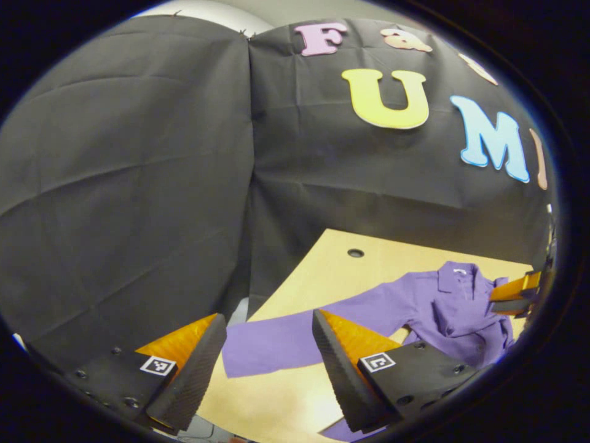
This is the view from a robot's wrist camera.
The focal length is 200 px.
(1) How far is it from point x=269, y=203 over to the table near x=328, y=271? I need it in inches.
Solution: 24.4
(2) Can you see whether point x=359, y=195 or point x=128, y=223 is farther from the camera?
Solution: point x=359, y=195
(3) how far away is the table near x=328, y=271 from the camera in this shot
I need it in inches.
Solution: 20.0
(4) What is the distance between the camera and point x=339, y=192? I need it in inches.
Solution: 31.8
